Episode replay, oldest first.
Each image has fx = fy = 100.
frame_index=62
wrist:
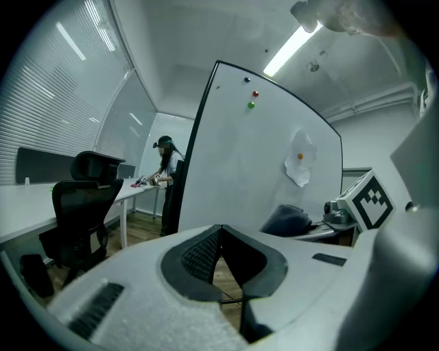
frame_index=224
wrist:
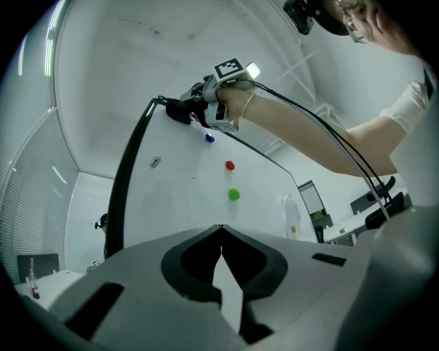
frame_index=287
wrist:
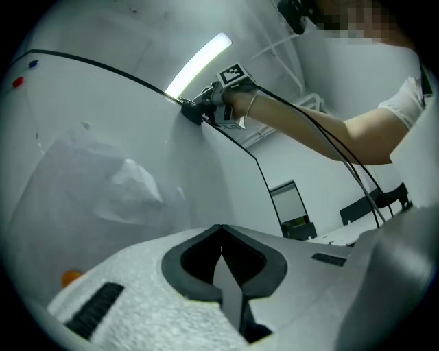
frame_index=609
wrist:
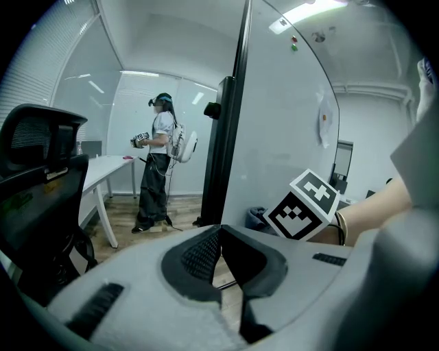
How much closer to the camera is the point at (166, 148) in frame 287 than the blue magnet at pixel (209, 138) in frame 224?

103 millimeters

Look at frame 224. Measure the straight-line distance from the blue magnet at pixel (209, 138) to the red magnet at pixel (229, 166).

93 millimeters

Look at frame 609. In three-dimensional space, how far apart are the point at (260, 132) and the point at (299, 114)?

199 millimeters

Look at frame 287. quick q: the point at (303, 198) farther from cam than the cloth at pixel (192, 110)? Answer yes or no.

yes

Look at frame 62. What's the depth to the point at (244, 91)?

398 millimeters

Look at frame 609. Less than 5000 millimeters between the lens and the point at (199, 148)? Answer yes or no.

yes

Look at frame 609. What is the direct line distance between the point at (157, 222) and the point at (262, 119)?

1578 millimeters

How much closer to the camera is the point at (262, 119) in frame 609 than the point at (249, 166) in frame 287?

297 millimeters

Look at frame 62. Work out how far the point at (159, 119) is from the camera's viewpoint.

2051 millimeters

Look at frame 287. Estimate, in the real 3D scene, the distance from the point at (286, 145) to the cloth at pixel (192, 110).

2128 millimeters

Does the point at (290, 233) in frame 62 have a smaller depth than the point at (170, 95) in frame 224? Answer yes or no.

yes

